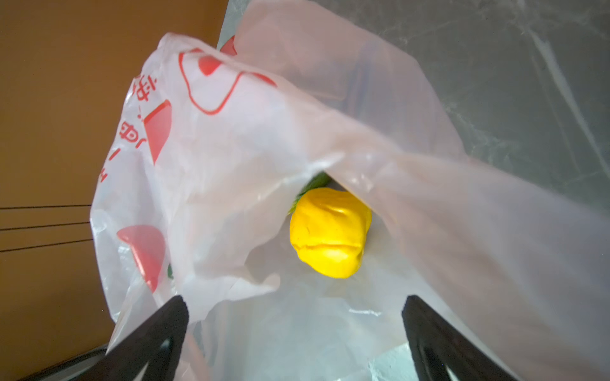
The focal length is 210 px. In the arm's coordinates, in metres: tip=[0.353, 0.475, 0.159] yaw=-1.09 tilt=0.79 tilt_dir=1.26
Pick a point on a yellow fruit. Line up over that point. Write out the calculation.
Yellow fruit: at (331, 217)
Spot straight below the gripper: (383, 251)
Error right in the picture ≈ -0.022 m
Error up in the picture ≈ 0.033 m
Picture right, in the arm's axes = (cos(yaw), sin(yaw)) = (cos(-1.09), sin(-1.09)) = (0.462, -0.887)
Picture up, in the arm's axes = (-sin(yaw), cos(yaw)) = (0.887, 0.462)
Move = error right · picture right + error up · picture up = -0.022 · (0.462, -0.887) + 0.033 · (0.887, 0.462) = (0.019, 0.035) m
Target = tip + move = (0.353, 0.475) + (0.019, 0.035) = (0.372, 0.510) m
Length of the move = √(0.019² + 0.035²) = 0.040 m
Already lined up (within 0.02 m)? 0.040 ≥ 0.02, so no
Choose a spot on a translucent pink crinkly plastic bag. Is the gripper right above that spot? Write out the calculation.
Translucent pink crinkly plastic bag: at (519, 251)
Spot straight below the gripper: (383, 251)
Error right in the picture ≈ 0.095 m
Error up in the picture ≈ 0.011 m
Picture right, in the arm's axes = (cos(yaw), sin(yaw)) = (cos(-1.09), sin(-1.09)) = (0.462, -0.887)
Picture up, in the arm's axes = (-sin(yaw), cos(yaw)) = (0.887, 0.462)
Move = error right · picture right + error up · picture up = 0.095 · (0.462, -0.887) + 0.011 · (0.887, 0.462) = (0.054, -0.079) m
Target = tip + move = (0.353, 0.475) + (0.054, -0.079) = (0.407, 0.396) m
Length of the move = √(0.054² + (-0.079)²) = 0.096 m
Lined up (within 0.02 m)? 0.096 ≥ 0.02, so no
